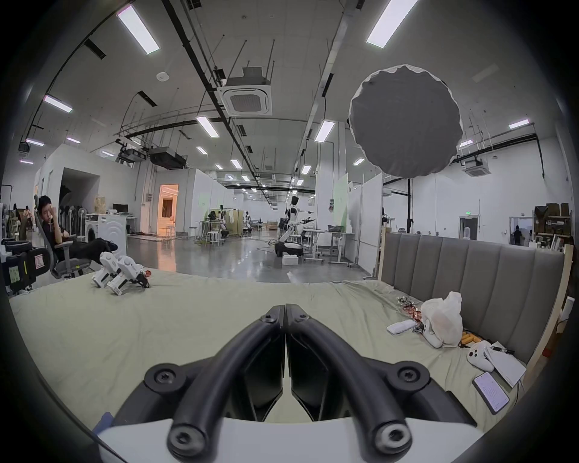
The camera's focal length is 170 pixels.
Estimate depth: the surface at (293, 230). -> 4263 mm
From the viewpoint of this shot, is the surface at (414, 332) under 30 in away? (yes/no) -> yes
